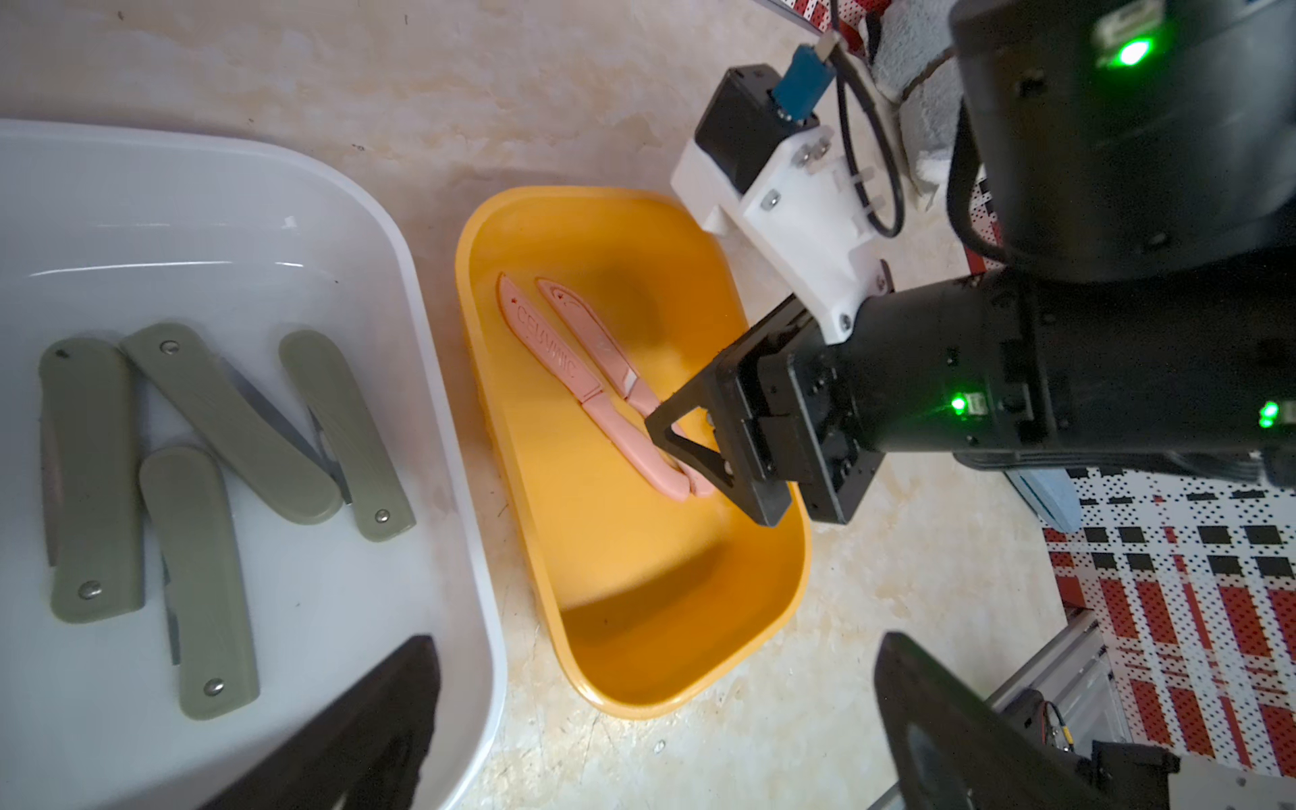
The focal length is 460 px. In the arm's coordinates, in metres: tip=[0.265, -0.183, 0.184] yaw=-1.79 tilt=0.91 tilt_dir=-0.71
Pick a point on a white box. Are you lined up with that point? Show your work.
White box: at (210, 210)
Spot straight below the gripper: (482, 595)
Error right in the picture: about -0.129 m
Error up in the picture: about 0.145 m
Picture right, in the arm's axes = (cos(yaw), sin(yaw)) = (cos(-1.79), sin(-1.79)) = (-0.217, -0.976)
Picture up, in the arm's axes = (-sin(yaw), cos(yaw)) = (0.976, -0.217)
Move = error right * picture right + error up * picture up = -0.129 * (-0.217, -0.976) + 0.145 * (0.976, -0.217) = (0.170, 0.094) m
Goal = tip + move = (0.265, -0.183) + (0.170, 0.094) = (0.435, -0.089) m
Length of the move = sqrt(0.170^2 + 0.094^2) = 0.194 m
Lined up (within 0.02 m)? 0.194 >= 0.02, so no
